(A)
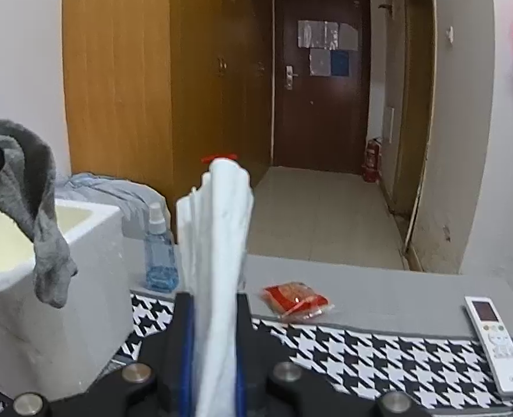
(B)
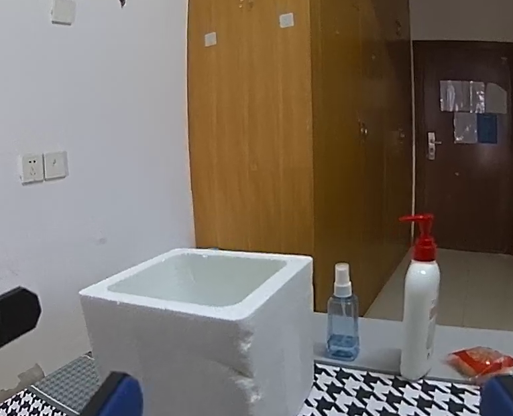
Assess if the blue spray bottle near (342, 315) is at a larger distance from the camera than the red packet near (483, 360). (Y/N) Y.
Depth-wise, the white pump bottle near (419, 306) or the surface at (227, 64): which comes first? The white pump bottle near (419, 306).
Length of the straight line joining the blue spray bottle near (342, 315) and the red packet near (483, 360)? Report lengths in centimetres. Around 19.1 cm.
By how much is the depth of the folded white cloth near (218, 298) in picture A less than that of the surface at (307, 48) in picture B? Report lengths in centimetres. 139.2 cm.
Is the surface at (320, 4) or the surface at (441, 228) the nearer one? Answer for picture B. The surface at (320, 4).
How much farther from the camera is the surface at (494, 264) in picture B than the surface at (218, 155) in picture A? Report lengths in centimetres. 93.1 cm.
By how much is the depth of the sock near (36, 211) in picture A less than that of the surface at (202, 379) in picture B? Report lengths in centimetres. 12.6 cm.
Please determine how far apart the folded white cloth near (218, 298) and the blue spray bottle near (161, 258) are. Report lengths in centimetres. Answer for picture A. Around 39.4 cm.
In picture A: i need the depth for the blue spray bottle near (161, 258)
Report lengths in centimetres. Around 47.6 cm.
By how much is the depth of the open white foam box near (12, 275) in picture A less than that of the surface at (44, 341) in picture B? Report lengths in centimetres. 96.6 cm.
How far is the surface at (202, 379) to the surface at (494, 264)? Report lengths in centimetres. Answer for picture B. Around 346.7 cm.
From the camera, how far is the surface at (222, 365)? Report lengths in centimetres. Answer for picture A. Around 8.7 cm.
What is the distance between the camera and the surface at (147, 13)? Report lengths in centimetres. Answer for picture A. Around 129.2 cm.
